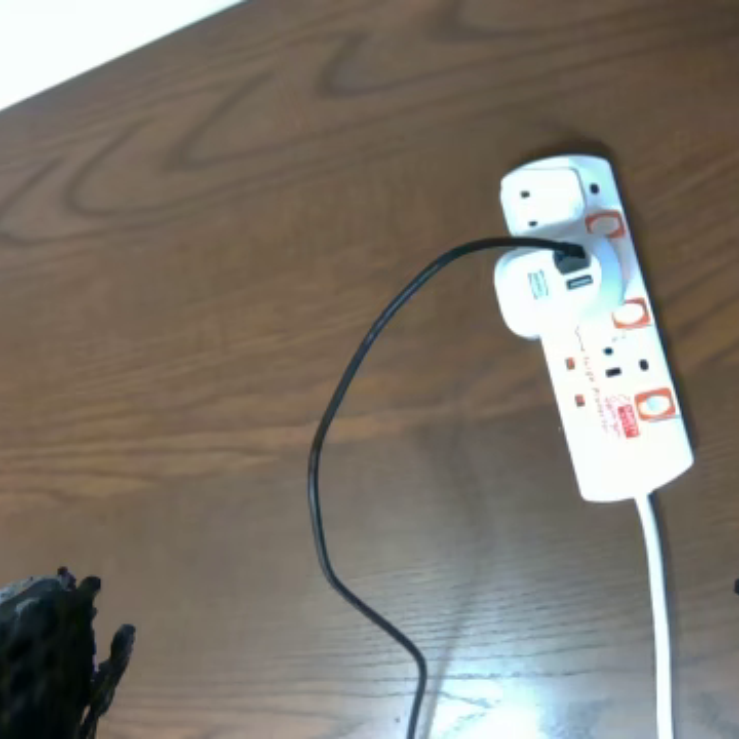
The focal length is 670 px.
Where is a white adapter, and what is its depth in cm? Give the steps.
Position in the image: (575, 306)
Opposite edges: (534, 164), (633, 498)
Span in pixels = sqrt((633 - 534)**2 + (498 - 164)**2) = 348 px
Actual span ~ 20.7 cm
Distance = focal length * actual span / span in pixels = 670 * 20.7 / 348 = 39.9 cm
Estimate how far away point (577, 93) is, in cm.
43.1
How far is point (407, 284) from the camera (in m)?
0.456
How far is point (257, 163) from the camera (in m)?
0.501
